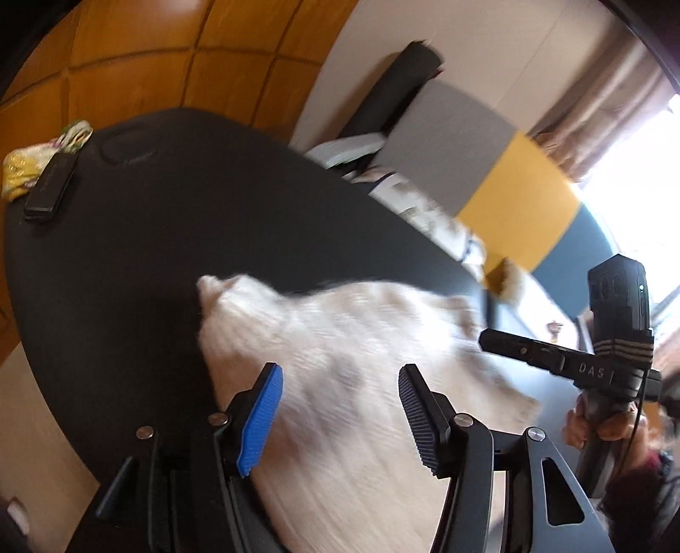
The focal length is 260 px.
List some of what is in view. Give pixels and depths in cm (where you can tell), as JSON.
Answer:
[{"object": "yellow patterned cloth", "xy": [43, 158]}, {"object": "cream knitted sweater", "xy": [361, 340]}, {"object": "black round table", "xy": [149, 255], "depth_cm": 18.8}, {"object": "sofa", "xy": [510, 179], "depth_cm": 71.0}, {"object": "black remote", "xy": [51, 187]}]

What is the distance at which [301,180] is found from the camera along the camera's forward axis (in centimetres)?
37.6

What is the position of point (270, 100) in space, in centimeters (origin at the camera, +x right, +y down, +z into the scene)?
(-24.7, -72.6, 73.0)

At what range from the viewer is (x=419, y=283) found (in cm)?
33.3

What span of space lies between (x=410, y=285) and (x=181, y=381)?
27.0 centimetres

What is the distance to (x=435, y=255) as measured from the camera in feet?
1.317

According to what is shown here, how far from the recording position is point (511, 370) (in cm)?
31.3

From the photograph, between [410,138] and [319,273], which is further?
[410,138]

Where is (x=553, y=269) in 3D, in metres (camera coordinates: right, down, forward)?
(0.847, -0.116, 0.770)

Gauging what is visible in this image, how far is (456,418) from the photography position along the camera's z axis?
0.071m

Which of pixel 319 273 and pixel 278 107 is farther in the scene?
pixel 278 107

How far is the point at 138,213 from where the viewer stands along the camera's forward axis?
20.7 centimetres

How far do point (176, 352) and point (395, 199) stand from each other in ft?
2.175

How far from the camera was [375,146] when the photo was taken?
2.412 ft

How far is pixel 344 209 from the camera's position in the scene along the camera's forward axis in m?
0.372

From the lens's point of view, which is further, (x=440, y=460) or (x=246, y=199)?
(x=246, y=199)

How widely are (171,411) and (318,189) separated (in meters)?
0.355

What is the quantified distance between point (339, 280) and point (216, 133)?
39.1 cm
